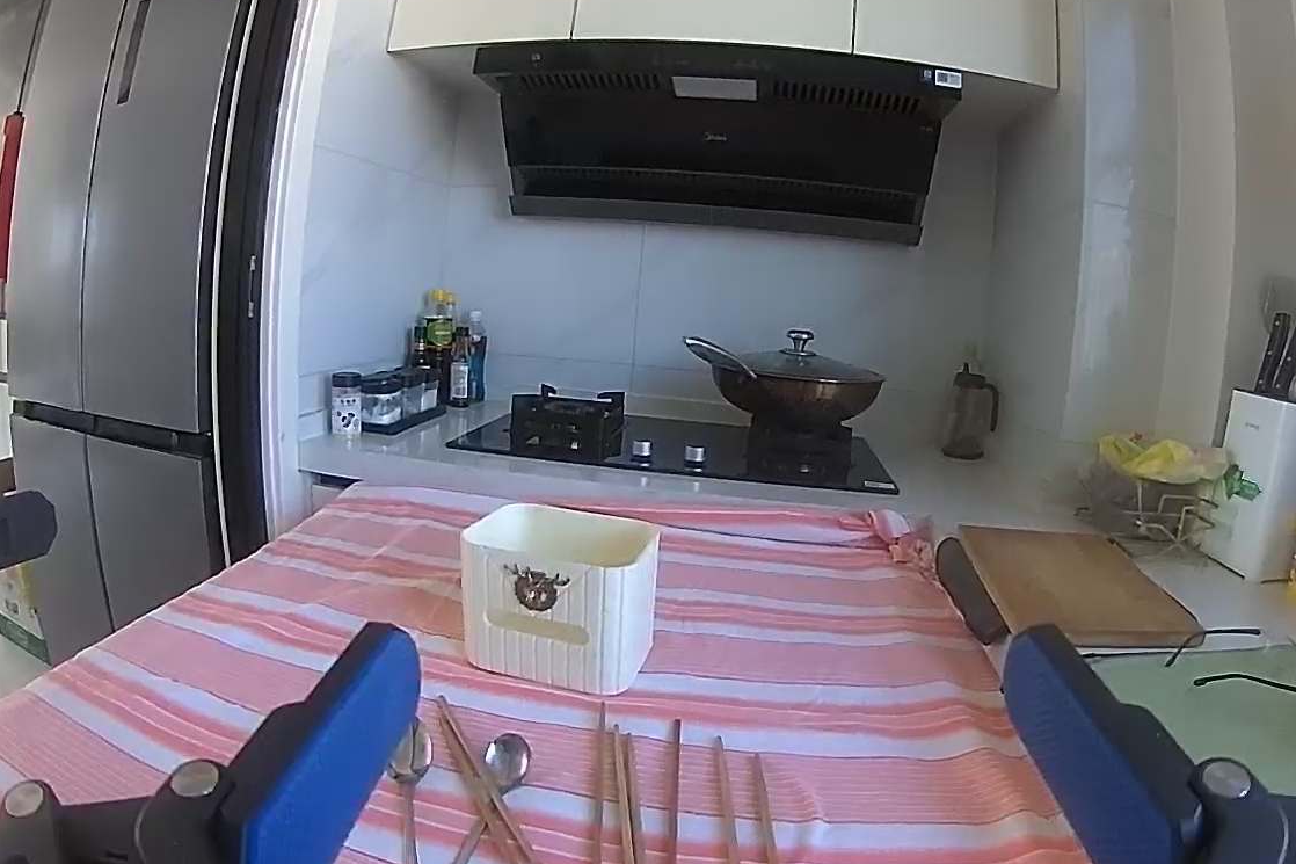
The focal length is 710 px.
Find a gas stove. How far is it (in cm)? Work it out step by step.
Pixel: (544, 426)
Opposite edges: (501, 417), (878, 460)
Size in pixels = √((878 − 501)² + (460 − 417)²) = 379 px
Actual size ≈ 70.0 cm
Distance from the camera = focal length × actual size / size in pixels = 710 × 70.0 / 379 = 131.1 cm
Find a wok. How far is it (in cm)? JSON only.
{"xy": [794, 390], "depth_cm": 116.9}
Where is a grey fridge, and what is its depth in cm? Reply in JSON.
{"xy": [106, 290], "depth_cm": 100.4}
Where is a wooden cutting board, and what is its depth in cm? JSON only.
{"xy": [1078, 583], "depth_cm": 68.9}
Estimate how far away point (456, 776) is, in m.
0.442
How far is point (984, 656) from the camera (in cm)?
67.3
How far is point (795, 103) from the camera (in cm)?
126.4
